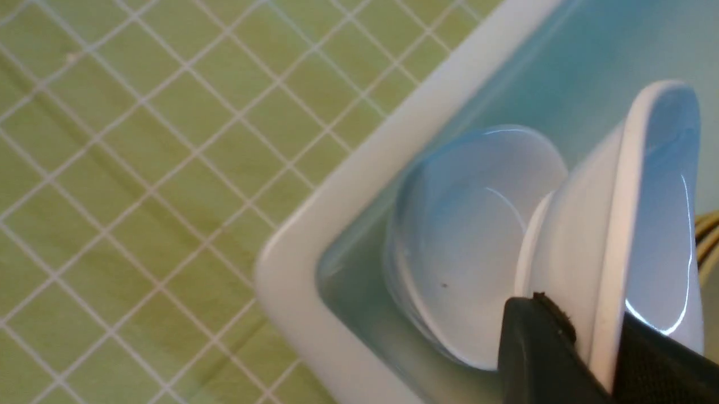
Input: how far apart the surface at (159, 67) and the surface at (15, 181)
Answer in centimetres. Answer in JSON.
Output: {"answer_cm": 11.6}
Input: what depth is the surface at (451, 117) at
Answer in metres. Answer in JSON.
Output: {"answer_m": 0.229}
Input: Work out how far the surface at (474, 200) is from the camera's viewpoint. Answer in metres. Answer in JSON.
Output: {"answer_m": 0.305}
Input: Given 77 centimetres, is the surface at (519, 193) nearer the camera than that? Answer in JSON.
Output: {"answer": true}
